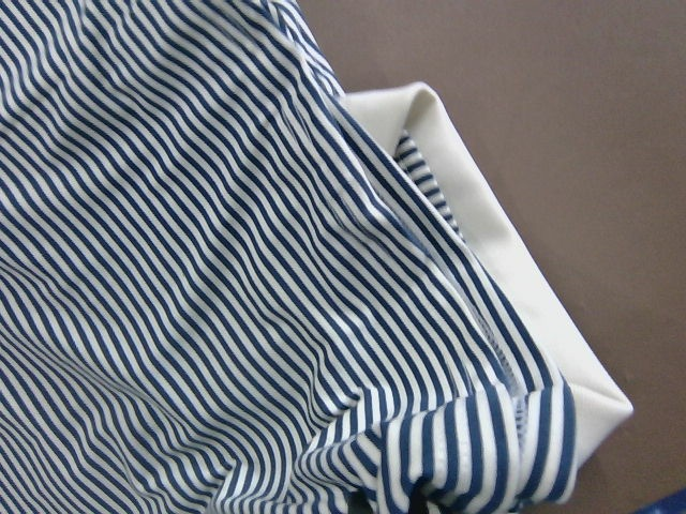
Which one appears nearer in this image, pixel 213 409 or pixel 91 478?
pixel 213 409

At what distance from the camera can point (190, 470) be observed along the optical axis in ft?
0.848

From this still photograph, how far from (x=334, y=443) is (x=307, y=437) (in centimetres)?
4.3

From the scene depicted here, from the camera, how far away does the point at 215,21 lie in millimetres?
235

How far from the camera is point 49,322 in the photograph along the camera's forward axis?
0.862ft

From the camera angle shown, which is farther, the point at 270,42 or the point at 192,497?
the point at 192,497

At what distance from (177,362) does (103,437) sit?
0.065 meters

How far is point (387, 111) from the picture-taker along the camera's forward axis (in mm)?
231

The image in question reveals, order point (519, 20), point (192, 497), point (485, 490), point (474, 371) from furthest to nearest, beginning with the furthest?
point (192, 497) → point (519, 20) → point (474, 371) → point (485, 490)

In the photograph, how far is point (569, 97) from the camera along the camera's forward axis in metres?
0.232

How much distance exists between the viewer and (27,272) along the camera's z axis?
266 mm

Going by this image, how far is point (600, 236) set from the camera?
0.762 feet

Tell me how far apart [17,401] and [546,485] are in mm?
271

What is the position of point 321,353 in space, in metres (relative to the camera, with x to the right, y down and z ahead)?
(-0.011, 0.047, 0.238)

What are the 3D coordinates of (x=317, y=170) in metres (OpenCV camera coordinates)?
(-0.012, -0.039, 0.229)

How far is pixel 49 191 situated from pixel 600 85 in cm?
28.0

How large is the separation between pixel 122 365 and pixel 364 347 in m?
0.126

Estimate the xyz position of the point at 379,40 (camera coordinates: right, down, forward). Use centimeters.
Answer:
(1.7, -10.4, 24.0)

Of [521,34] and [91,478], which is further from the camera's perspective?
[91,478]

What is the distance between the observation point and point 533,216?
0.235 meters

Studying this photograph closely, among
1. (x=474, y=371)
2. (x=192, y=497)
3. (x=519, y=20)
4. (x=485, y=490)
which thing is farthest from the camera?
(x=192, y=497)

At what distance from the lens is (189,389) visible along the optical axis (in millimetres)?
249

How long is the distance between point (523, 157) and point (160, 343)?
201 millimetres
